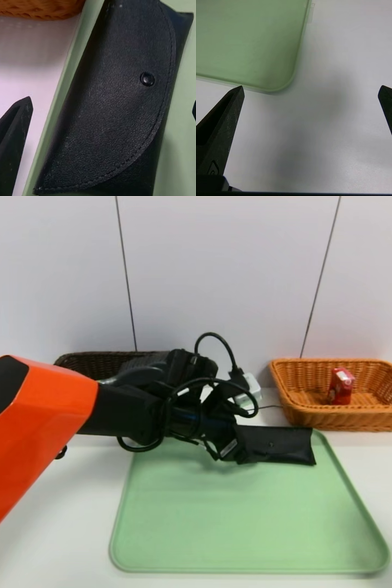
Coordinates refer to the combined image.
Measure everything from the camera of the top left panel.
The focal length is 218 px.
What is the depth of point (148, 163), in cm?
13.3
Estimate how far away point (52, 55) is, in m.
0.204
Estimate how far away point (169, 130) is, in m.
0.159
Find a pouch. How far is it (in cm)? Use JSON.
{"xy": [117, 117], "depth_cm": 13.4}
